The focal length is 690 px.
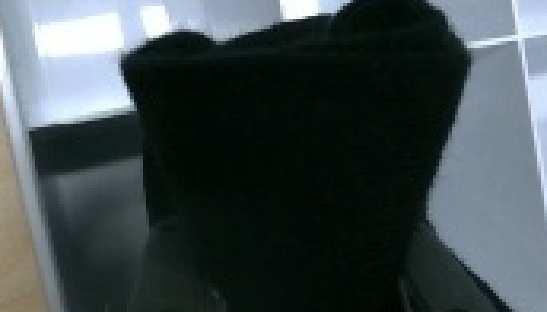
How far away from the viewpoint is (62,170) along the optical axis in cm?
18.9

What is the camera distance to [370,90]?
7.2cm

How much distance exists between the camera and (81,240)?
0.623ft

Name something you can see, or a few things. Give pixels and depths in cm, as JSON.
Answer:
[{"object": "black folded soft cloth", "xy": [294, 237], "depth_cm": 7.9}]

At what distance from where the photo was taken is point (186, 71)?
71mm

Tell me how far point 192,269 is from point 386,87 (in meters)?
0.034

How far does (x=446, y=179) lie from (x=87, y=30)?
0.116 metres

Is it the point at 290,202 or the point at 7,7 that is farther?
the point at 7,7

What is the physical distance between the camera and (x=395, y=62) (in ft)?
0.236

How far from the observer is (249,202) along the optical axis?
0.078 metres

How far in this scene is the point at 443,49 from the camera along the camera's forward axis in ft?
0.246

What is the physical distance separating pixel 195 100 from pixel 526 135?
131 millimetres

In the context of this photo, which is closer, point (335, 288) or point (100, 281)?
point (335, 288)

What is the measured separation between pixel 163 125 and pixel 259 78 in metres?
0.012

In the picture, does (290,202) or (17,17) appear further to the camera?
(17,17)

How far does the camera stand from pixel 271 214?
7.8cm

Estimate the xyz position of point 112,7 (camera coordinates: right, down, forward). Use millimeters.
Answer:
(-46, -41, 196)

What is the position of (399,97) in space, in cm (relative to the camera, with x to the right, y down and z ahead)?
(1.3, -0.6, 7.4)
